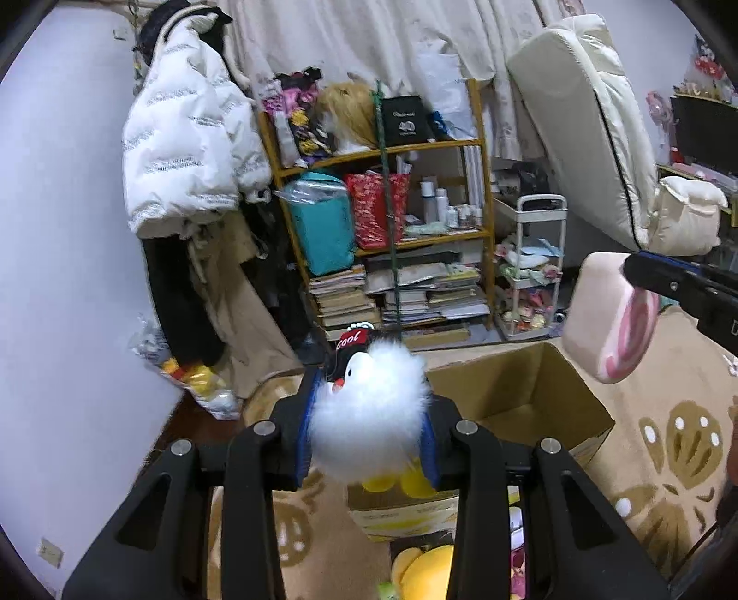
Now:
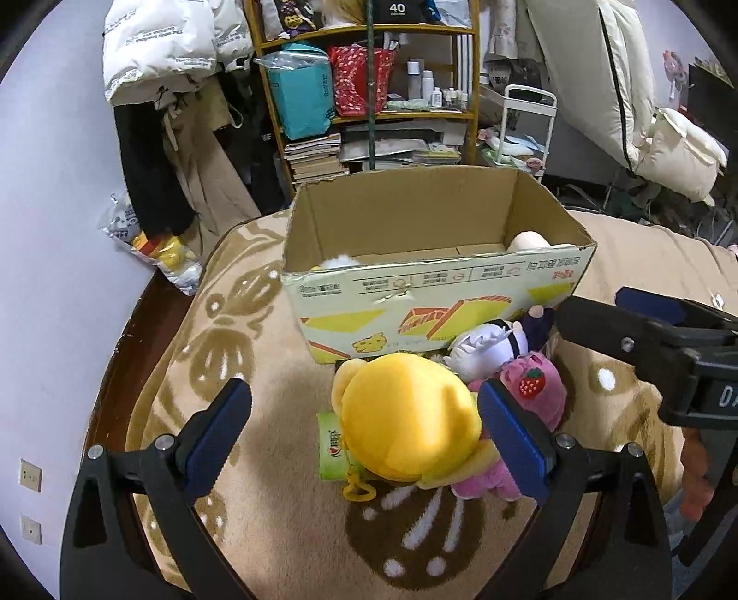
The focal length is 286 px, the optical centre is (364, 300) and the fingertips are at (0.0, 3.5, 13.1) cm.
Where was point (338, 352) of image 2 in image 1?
[391, 536]
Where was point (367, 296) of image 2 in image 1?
[419, 514]
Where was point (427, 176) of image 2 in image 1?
[463, 371]
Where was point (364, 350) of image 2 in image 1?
[413, 533]
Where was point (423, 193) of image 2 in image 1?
[458, 385]
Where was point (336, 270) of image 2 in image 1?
[394, 507]
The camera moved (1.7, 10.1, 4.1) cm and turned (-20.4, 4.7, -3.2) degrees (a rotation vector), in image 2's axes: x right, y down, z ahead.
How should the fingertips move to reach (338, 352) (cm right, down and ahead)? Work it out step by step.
Match in image 1: (391, 536)
Lens distortion: too large to triangulate
Estimated depth ≈ 23.8 cm
Right of the camera = (x - centre x) · depth / focal length = (338 - 364) · 23.8 / 286 = -2.2 cm
Down from the camera = (y - centre y) · depth / focal length = (352 - 300) · 23.8 / 286 = 4.3 cm
Offset = (right, down, depth) - fingertips = (-2.2, 4.3, 23.8) - (0.0, 3.5, 13.1) = (-2.2, 0.8, 10.7) cm
Would closing now pinch that exact spot? no
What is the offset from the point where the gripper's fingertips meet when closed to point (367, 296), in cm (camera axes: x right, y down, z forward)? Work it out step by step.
Match in image 1: (419, 514)
Lens distortion: too large to triangulate
Estimated depth ≈ 18.7 cm
Right of the camera = (x - centre x) · depth / focal length = (367 - 364) · 18.7 / 286 = 0.2 cm
Down from the camera = (y - centre y) · depth / focal length = (296 - 300) · 18.7 / 286 = -0.3 cm
Offset = (right, down, depth) - fingertips = (0.2, -0.3, 18.7) - (0.0, 3.5, 13.1) = (0.2, -3.8, 5.6) cm
Would closing now pinch that exact spot? no
